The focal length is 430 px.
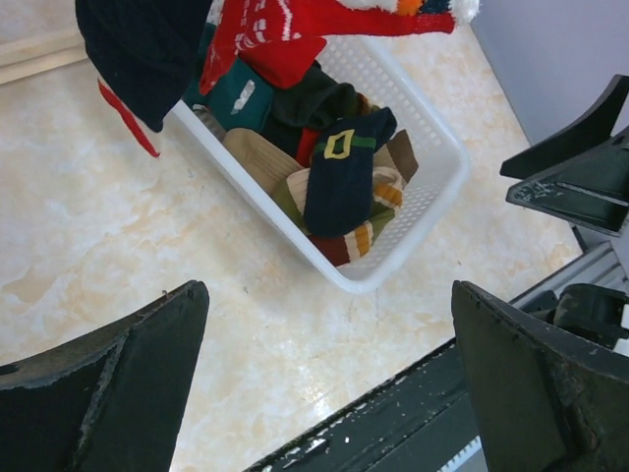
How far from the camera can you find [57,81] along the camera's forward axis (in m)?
0.451

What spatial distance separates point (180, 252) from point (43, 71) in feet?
0.757

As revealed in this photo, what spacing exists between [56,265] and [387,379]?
0.379 m

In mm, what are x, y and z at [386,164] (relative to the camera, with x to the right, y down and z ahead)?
(90, -88, 525)

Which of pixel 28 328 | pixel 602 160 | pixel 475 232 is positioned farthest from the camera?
pixel 475 232

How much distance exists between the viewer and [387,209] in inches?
18.94

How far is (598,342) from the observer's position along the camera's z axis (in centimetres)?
47.3

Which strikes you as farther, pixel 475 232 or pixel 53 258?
pixel 475 232

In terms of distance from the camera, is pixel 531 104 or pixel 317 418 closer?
pixel 317 418

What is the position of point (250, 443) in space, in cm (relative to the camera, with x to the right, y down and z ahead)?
(-6.5, 21.1, 43.2)

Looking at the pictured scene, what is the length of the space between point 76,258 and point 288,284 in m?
0.218

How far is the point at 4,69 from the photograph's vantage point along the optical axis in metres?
0.417

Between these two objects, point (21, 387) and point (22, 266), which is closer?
point (21, 387)

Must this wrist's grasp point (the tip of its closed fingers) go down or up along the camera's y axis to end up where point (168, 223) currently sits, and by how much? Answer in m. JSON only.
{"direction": "up", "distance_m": 0.032}

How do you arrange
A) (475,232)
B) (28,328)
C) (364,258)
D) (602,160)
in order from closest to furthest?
(602,160) → (28,328) → (364,258) → (475,232)

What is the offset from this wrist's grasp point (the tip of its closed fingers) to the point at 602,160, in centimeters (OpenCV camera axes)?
(19.4, -7.1, 13.4)

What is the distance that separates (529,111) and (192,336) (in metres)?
0.818

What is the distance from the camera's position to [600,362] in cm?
7.6

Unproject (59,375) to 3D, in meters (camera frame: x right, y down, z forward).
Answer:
(-0.042, 0.023, 0.071)

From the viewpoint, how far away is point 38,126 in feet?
1.417

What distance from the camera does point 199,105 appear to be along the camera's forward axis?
0.482 meters

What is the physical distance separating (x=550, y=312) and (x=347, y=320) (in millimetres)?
288

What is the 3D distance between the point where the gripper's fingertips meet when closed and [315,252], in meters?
0.253

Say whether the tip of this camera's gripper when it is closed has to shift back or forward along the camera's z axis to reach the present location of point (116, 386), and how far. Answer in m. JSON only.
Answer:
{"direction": "back", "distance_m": 0.062}

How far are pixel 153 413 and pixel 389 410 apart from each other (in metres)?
0.447

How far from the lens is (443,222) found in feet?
2.031

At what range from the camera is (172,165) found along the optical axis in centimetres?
47.7
